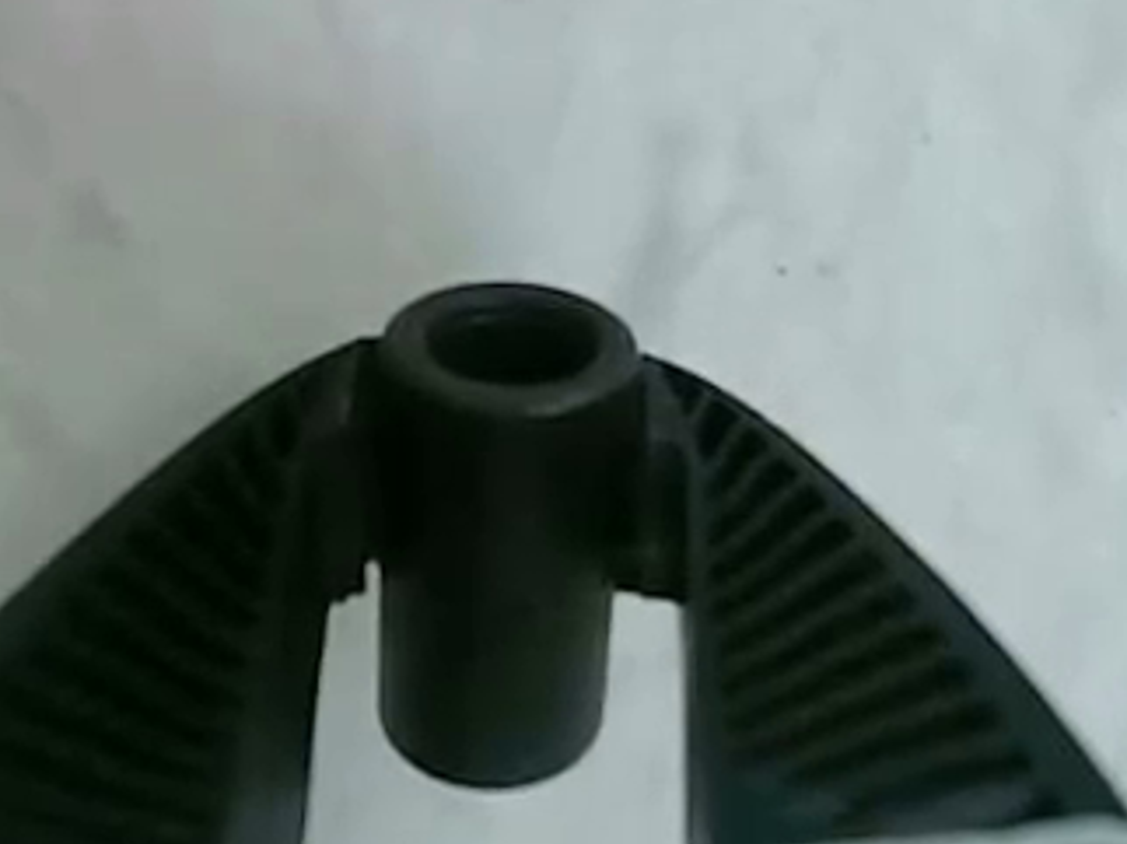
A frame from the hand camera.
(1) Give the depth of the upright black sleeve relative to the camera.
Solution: 12.3 centimeters
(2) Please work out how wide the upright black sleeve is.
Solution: 2.1 centimeters
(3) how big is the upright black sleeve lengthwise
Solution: 4.2 centimeters
